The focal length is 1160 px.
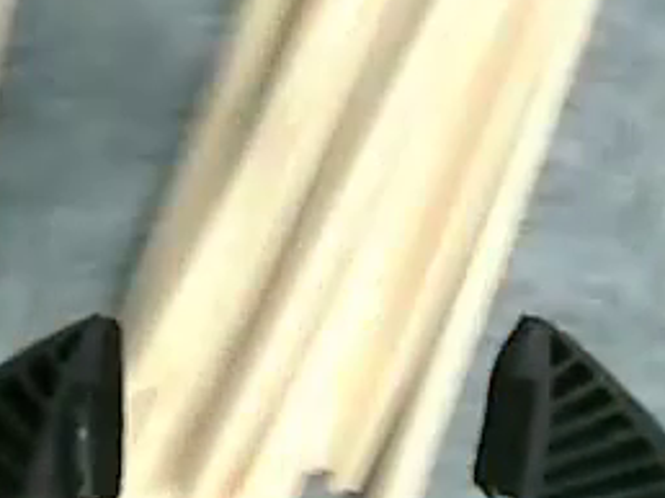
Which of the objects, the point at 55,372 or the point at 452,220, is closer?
the point at 55,372

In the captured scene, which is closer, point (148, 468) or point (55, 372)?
point (55, 372)

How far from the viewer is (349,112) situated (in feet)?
0.622

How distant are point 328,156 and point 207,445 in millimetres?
49

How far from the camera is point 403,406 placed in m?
0.187

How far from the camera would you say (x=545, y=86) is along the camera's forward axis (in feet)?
0.649

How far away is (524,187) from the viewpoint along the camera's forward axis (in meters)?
0.197

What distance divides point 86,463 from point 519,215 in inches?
4.04

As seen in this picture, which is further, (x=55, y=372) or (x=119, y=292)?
(x=119, y=292)

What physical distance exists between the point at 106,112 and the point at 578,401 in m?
0.097

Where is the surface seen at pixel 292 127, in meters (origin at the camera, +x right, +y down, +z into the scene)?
(-0.006, -0.019, 0.185)

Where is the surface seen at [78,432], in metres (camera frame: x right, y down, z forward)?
(-0.024, 0.018, 0.113)

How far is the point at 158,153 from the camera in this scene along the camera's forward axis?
0.181 m

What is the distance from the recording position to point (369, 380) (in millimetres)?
185

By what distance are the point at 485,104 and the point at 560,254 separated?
2.7 centimetres

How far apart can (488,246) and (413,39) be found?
0.117ft

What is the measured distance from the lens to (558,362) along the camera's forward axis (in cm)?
11.5

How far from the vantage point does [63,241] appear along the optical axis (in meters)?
0.176

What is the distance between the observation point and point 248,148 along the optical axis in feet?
0.602

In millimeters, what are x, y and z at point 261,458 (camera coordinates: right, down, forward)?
(-11, 31, 179)
